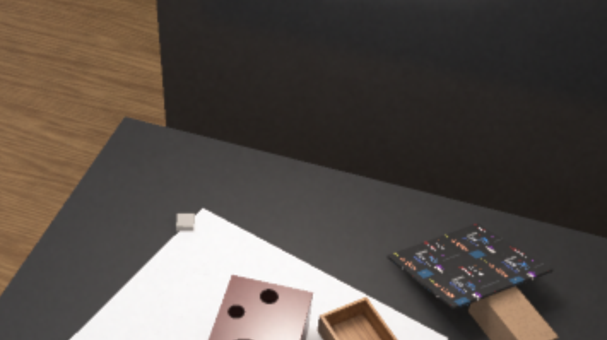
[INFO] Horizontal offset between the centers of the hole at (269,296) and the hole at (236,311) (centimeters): 4.2
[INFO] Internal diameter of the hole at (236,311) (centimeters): 1.9
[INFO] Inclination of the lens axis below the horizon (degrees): 44
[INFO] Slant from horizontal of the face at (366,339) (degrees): 1
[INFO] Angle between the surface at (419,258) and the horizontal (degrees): 22
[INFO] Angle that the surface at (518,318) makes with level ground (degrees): 0
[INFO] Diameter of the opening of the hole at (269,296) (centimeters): 2.1
